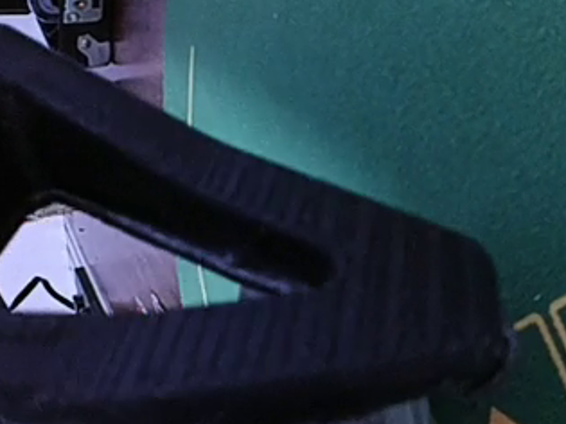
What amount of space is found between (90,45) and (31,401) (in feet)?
1.135

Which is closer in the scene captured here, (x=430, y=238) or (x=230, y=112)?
(x=430, y=238)

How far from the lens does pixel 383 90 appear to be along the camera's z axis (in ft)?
0.407

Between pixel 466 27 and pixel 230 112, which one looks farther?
pixel 230 112

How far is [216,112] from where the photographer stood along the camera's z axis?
0.210 meters

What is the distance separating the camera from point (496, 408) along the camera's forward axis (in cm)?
10.7

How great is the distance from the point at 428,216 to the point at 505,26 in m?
0.041

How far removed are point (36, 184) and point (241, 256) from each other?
0.112ft

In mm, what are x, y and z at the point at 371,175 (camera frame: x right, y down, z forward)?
(19, -8, 133)

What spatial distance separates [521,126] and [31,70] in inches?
2.91

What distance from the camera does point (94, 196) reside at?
0.258 feet

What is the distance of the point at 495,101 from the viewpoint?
97 mm

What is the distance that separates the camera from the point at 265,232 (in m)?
0.065

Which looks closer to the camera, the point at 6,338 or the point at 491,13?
the point at 6,338

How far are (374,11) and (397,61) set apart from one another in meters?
0.013

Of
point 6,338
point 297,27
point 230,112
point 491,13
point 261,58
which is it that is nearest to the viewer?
point 6,338

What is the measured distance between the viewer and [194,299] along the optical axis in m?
0.264

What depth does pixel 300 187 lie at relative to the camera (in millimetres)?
68

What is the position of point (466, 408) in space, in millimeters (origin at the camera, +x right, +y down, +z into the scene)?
(36, 40, 115)

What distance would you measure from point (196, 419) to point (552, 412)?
0.073 metres

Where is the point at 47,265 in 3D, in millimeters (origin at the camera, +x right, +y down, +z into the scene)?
(-298, 62, 733)

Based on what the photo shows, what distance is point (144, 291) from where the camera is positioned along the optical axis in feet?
1.217

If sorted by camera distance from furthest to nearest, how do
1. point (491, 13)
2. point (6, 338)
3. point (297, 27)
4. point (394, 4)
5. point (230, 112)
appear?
point (230, 112) > point (297, 27) > point (394, 4) > point (491, 13) > point (6, 338)
